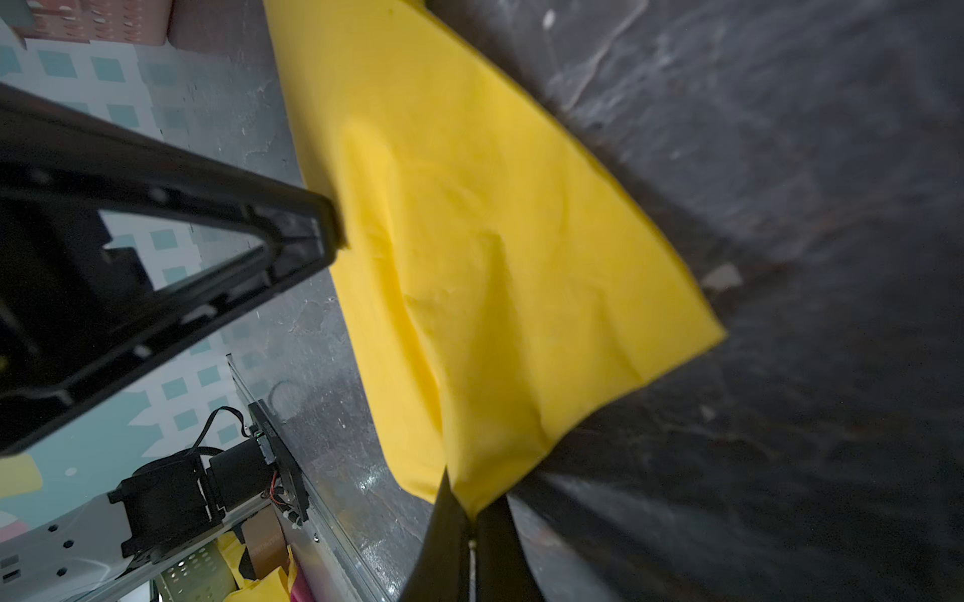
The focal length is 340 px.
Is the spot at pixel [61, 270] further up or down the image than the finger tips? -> The spot at pixel [61, 270] is further up in the image.
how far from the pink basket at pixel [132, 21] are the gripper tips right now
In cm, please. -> About 36.6 cm from the pink basket at pixel [132, 21].
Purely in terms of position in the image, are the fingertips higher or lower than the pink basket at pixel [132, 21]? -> The fingertips are lower in the image.
